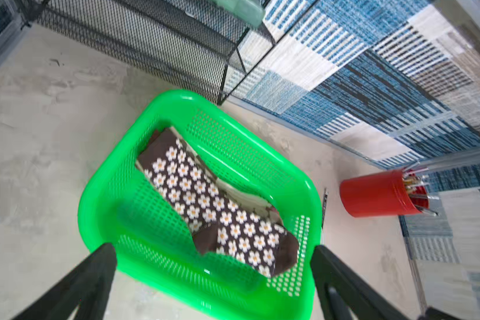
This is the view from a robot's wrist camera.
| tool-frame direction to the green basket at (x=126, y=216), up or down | down |
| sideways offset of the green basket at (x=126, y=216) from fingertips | left by 6.0 inches |
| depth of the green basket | 12.5 inches |
